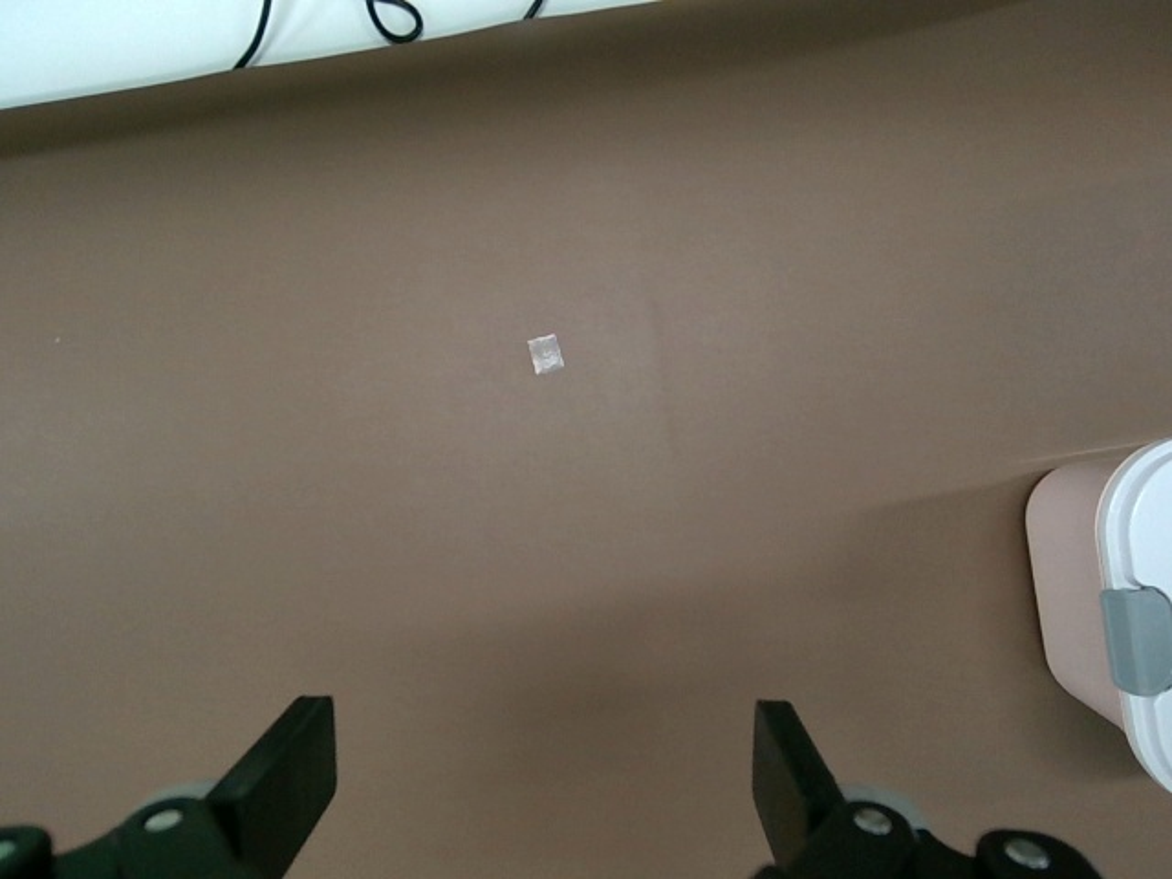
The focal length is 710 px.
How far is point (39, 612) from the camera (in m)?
0.601
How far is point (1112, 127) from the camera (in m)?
0.579
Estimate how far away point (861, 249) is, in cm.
58.5
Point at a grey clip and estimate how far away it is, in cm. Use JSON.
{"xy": [1138, 614], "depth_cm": 42.9}
